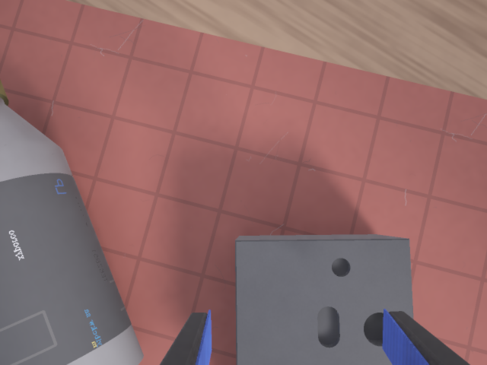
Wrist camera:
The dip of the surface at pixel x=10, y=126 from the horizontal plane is 61°.
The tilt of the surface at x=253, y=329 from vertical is 90°.
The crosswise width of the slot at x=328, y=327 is 8 mm.
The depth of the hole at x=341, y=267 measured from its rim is 3 mm.
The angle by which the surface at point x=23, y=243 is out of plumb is 60°.
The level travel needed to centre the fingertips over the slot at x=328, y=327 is 17 mm.
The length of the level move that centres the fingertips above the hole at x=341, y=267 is 26 mm.
